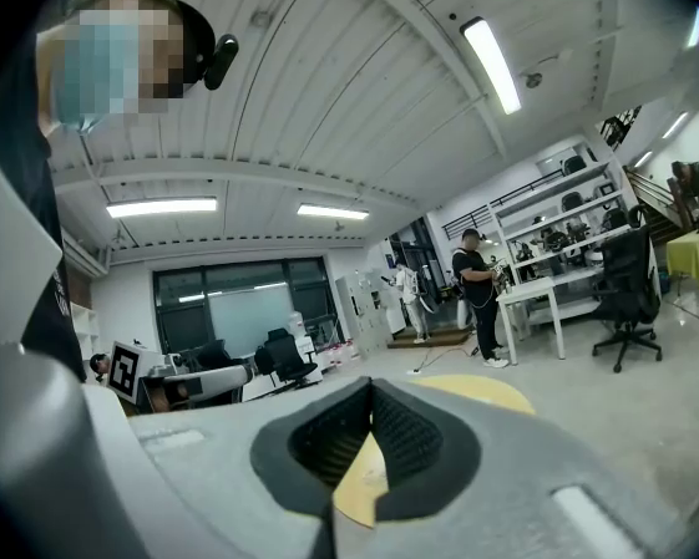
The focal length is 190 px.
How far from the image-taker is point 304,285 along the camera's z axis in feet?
14.908

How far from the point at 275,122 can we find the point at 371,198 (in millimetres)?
1895

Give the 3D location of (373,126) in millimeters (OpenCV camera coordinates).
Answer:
(241, -1791, 1845)

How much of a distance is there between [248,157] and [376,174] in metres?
1.864

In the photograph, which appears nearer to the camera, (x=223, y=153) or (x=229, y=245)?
(x=223, y=153)

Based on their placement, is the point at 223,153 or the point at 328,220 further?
the point at 328,220

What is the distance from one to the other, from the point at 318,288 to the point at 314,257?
2.743ft

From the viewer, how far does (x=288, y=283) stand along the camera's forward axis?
4339 millimetres

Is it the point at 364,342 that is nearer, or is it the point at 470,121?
the point at 470,121

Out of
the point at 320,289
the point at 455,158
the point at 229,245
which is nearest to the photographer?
the point at 455,158

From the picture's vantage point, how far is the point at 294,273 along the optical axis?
4.499 m

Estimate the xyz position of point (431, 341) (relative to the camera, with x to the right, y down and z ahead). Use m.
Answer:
(1.589, 1.217, 3.343)

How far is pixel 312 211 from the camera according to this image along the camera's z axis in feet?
8.551

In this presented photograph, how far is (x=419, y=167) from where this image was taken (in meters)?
2.738

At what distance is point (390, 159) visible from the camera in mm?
2476

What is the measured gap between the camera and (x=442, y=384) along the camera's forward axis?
2.021ft

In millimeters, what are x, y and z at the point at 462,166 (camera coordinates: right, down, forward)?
(2041, -2119, 2818)

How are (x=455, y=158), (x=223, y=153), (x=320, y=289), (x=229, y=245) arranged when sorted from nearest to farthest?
1. (x=223, y=153)
2. (x=455, y=158)
3. (x=229, y=245)
4. (x=320, y=289)

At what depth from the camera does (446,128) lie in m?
1.961

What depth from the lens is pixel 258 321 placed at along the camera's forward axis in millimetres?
3742

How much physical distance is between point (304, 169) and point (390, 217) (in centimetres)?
258.7

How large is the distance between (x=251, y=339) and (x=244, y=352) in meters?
0.300

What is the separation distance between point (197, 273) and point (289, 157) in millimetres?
2998
